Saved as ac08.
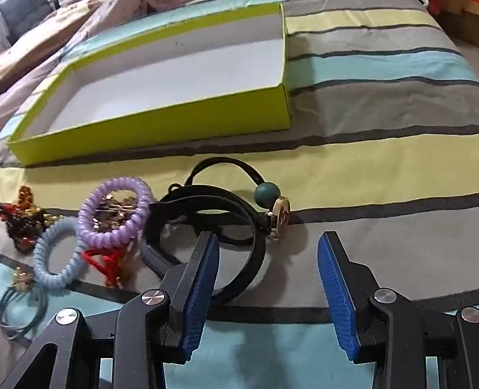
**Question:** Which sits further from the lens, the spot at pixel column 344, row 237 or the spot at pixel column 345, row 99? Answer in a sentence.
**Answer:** The farther one is the spot at pixel column 345, row 99.

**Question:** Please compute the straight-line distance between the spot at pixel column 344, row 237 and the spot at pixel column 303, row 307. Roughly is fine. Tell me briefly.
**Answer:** roughly 4cm

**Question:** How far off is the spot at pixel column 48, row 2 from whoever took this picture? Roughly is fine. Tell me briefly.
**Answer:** Close to 182cm.

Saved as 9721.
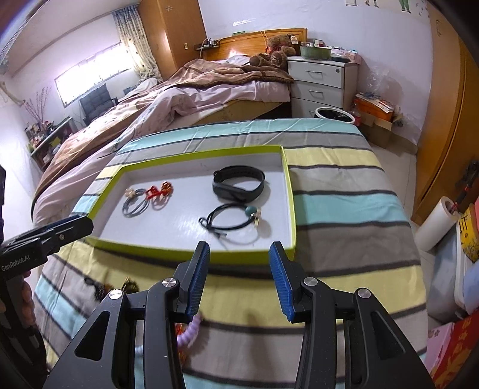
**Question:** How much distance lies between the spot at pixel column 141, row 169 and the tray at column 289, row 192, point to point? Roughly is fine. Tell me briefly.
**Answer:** Approximately 25cm.

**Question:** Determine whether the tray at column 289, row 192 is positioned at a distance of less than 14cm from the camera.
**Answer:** no

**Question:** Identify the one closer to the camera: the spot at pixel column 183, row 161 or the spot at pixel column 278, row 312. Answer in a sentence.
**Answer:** The nearer one is the spot at pixel column 278, row 312.

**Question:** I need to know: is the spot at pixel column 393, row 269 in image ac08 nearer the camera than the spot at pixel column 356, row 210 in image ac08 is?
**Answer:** yes

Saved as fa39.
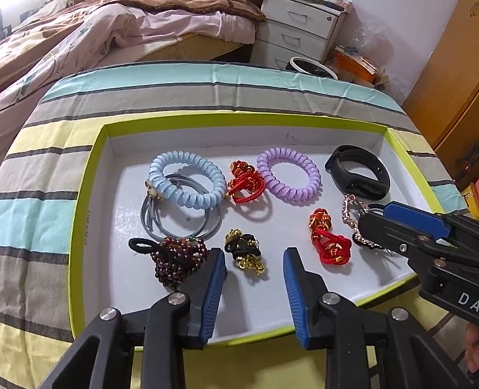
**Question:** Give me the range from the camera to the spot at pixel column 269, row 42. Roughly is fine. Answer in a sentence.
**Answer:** The depth is 106cm.

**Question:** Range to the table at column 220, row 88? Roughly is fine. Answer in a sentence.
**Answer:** The depth is 25cm.

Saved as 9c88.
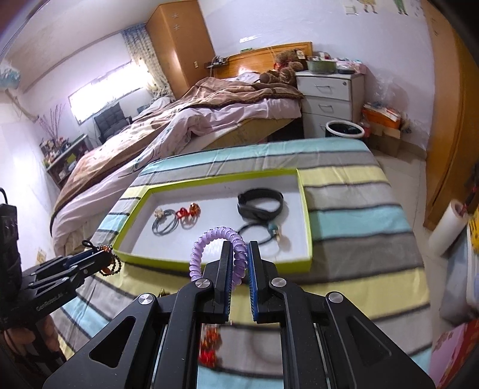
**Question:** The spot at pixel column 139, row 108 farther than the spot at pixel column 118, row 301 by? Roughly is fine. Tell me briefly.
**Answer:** About 214cm further away.

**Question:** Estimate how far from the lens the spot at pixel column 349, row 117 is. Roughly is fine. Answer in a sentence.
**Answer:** The depth is 93cm.

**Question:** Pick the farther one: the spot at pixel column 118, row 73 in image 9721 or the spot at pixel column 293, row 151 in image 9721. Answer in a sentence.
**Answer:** The spot at pixel column 118, row 73 in image 9721 lies farther out.

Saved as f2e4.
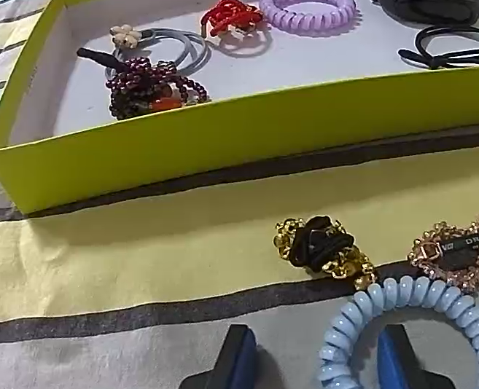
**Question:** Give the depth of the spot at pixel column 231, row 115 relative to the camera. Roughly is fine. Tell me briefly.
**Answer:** 15cm.

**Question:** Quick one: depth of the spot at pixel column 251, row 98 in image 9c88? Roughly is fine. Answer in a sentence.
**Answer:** It's 102cm away.

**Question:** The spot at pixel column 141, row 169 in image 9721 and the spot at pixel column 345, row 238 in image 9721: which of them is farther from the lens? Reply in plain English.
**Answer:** The spot at pixel column 141, row 169 in image 9721, I'd say.

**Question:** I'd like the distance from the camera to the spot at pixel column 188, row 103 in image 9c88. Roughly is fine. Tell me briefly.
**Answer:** 161cm, roughly.

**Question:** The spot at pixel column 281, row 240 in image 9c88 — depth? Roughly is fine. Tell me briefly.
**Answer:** Somewhere near 22cm.

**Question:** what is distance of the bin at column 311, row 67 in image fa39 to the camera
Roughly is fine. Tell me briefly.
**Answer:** 101cm or so.

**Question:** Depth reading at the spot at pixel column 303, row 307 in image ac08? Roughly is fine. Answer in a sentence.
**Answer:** It's roughly 12cm from the lens.

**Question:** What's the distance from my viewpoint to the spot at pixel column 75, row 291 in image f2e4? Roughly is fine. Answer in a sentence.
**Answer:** It's about 14cm away.

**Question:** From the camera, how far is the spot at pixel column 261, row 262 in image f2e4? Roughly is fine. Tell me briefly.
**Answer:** Around 14cm.

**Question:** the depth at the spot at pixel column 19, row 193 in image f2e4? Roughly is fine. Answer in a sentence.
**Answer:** Its depth is about 16cm.

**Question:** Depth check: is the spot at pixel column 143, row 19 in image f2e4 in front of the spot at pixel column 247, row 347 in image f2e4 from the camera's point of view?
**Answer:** no

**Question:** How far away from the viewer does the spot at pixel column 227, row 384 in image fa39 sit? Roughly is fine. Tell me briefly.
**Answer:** 10cm or so.

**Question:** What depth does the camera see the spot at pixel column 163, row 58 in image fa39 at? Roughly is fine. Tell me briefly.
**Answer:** Somewhere near 68cm.

